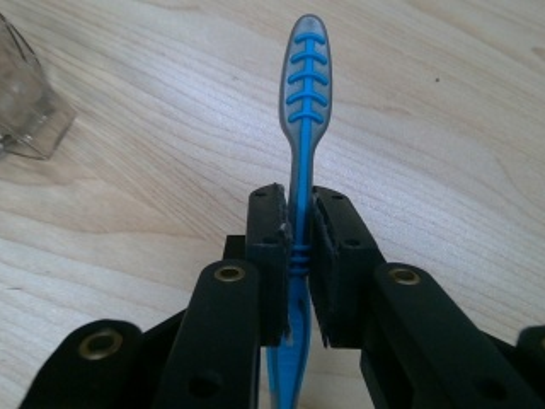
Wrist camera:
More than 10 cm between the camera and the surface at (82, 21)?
Yes.
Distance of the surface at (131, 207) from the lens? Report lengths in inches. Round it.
6 in.
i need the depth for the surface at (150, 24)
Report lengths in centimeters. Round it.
18 cm.
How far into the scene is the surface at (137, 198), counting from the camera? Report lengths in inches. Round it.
6 in.
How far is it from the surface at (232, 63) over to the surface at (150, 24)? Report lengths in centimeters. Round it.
5 cm.
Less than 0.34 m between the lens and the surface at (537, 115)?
Yes.
